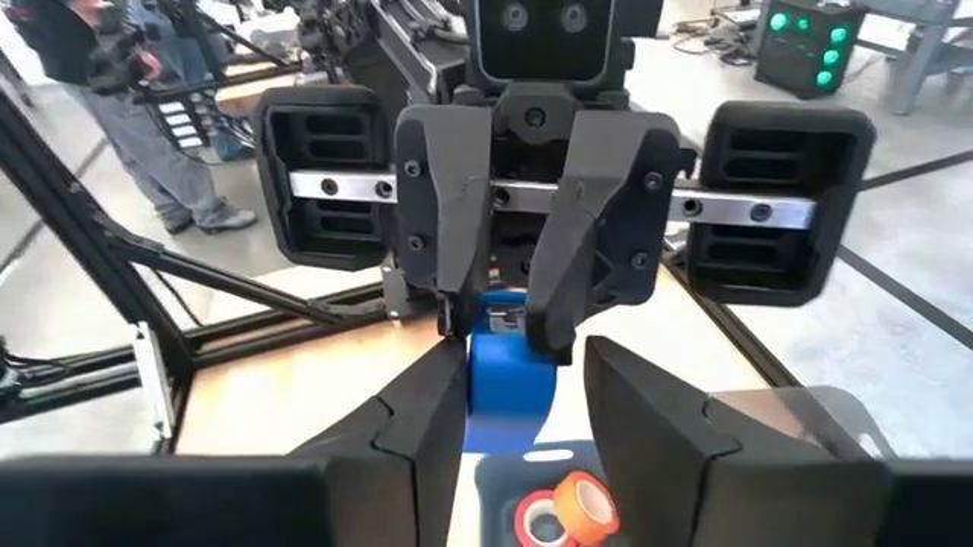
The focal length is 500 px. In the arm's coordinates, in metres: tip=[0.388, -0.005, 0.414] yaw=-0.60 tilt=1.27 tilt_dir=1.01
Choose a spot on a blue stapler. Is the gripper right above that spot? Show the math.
Blue stapler: pixel (510, 386)
Spot straight below the gripper: (531, 355)
Offset right in the image ≈ -0.005 m
Offset up in the image ≈ -0.008 m
Image right, in the arm's axes = (cos(yaw), sin(yaw)) = (cos(-0.60), sin(-0.60)) = (0.825, -0.565)
Image up, in the arm's axes = (-sin(yaw), cos(yaw)) = (0.565, 0.825)
Move = offset right × image right + offset up × image up = -0.005 × (0.825, -0.565) + (-0.008) × (0.565, 0.825) = (-0.009, -0.004) m
Goal = tip + move = (0.388, -0.005) + (-0.009, -0.004) = (0.379, -0.009) m
Length of the move = √((-0.009)² + (-0.004)²) = 0.010 m
Lined up (within 0.02 m)? 0.010 < 0.02, so yes
